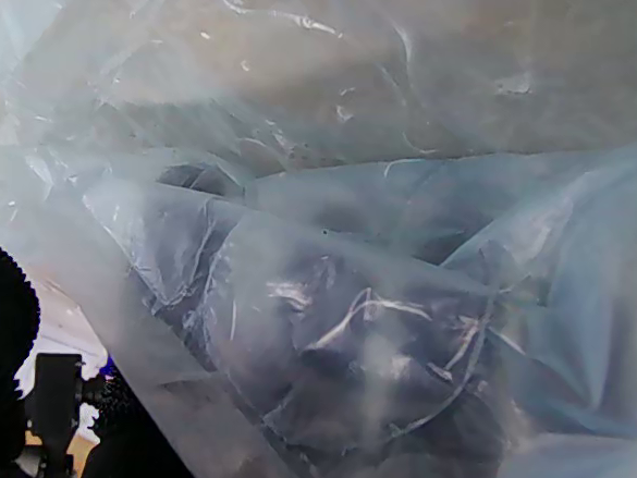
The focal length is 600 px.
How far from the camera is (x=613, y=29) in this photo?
7.7 centimetres

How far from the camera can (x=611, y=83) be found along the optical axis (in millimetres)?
84

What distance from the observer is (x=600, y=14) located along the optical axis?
0.075m

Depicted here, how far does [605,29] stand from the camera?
3.03 inches

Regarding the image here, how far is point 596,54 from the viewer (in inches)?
3.18

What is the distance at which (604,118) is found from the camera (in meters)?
0.090
